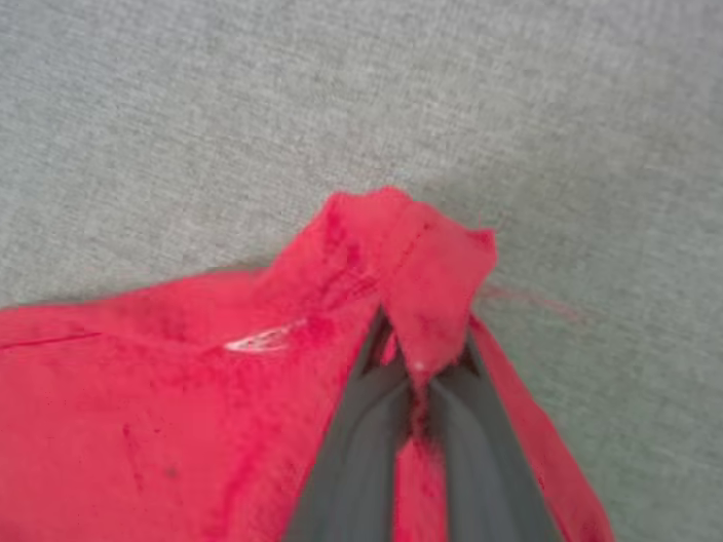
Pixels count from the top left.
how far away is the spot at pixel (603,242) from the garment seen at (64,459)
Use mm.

164 mm

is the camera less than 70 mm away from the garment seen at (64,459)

No

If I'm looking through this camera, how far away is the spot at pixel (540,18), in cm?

12.8 cm

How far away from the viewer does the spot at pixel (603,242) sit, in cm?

12.5 cm

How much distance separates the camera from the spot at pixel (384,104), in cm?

13.4 cm

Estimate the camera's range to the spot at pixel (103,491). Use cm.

15.0 cm

